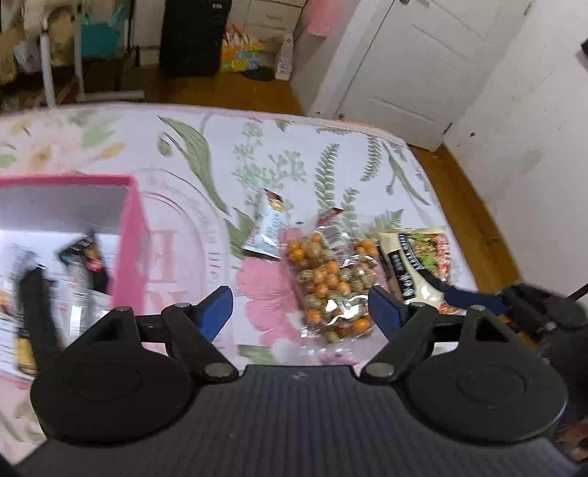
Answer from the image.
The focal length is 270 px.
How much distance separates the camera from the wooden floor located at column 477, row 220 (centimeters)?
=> roughly 143.0 cm
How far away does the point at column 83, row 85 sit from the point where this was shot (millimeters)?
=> roughly 889 mm
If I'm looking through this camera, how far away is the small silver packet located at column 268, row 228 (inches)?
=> roughly 13.5 in
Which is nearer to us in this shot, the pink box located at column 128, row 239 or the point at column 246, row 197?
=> the pink box located at column 128, row 239
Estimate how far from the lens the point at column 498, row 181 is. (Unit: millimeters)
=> roughly 1291 mm
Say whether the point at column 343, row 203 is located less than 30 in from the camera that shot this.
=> yes
